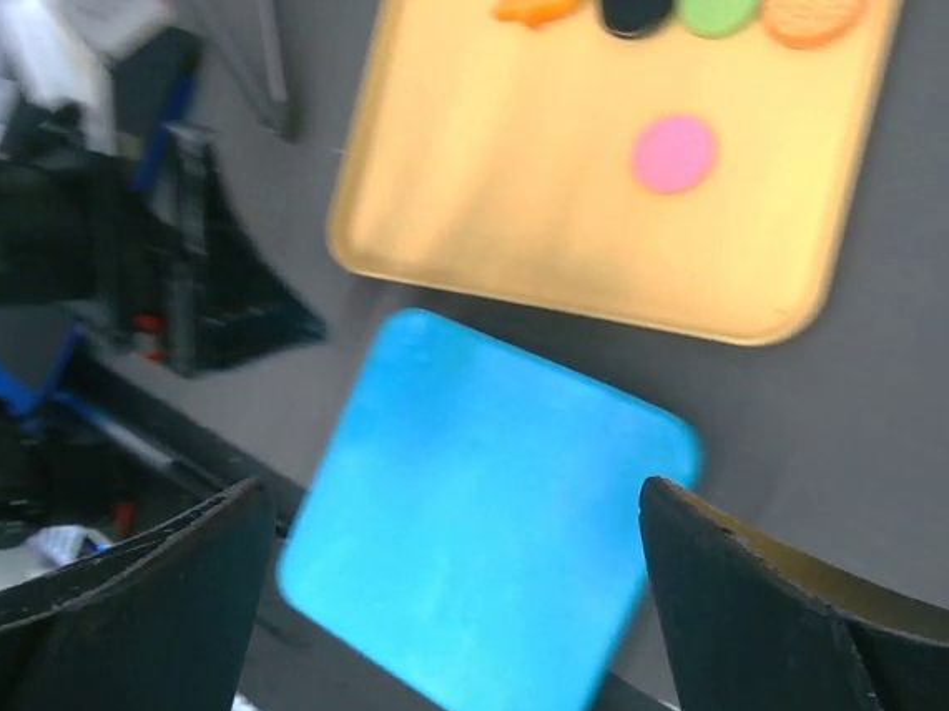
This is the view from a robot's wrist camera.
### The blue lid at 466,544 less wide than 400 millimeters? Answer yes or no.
Yes.

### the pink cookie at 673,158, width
45 millimeters.

